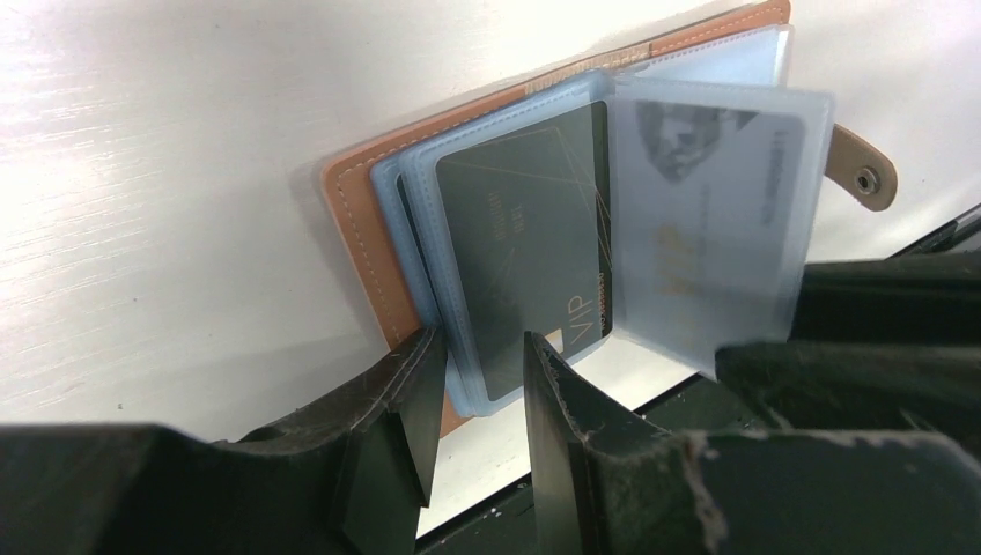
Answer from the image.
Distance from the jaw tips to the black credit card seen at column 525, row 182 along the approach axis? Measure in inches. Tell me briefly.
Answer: Estimated 1.0 inches.
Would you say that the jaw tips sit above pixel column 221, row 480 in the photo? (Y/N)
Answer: Y.
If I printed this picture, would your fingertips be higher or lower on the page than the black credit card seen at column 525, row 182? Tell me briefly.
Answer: In the picture, the fingertips appear lower than the black credit card seen at column 525, row 182.
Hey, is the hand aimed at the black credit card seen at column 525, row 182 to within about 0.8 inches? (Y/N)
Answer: N
